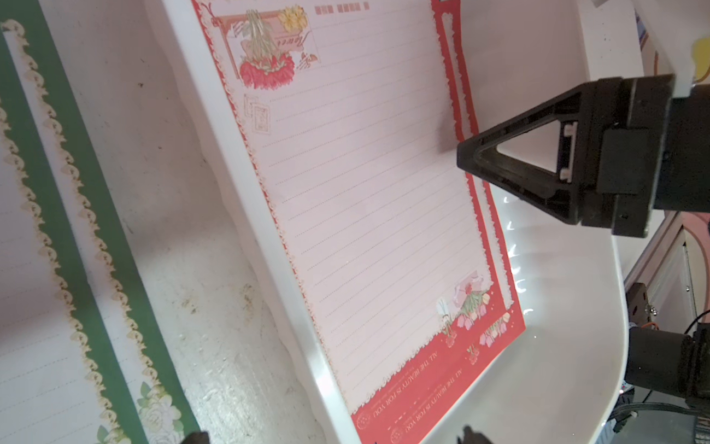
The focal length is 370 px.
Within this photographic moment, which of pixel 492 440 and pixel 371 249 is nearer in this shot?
pixel 371 249

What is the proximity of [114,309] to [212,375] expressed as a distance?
0.05 meters

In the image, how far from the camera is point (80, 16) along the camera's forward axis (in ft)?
0.48

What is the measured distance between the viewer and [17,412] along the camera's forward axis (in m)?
0.12

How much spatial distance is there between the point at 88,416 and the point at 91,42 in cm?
14.2

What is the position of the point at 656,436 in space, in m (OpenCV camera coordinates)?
(0.421, 0.284, 0.524)

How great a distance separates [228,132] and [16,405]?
0.414ft

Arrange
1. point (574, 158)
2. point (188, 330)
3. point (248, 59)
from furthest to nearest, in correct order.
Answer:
point (574, 158)
point (248, 59)
point (188, 330)

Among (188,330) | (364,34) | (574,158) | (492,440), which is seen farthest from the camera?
(492,440)

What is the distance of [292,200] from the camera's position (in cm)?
19.6

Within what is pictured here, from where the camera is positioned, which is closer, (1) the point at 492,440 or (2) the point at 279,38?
(2) the point at 279,38

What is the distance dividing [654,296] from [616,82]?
466mm

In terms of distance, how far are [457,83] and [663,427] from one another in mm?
590

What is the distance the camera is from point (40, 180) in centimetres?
13.4

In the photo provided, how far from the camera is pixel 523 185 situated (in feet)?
0.75

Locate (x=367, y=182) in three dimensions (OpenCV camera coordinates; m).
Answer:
(0.007, -0.022, 0.228)

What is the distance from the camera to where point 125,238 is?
15.0cm

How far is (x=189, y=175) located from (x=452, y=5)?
0.22m

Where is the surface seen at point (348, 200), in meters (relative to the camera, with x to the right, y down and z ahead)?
(-0.004, -0.011, 0.219)

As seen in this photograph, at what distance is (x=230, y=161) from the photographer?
109 mm

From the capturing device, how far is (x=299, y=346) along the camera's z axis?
0.401 ft

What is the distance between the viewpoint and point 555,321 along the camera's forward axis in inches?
12.38

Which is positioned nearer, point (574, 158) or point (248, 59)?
point (248, 59)
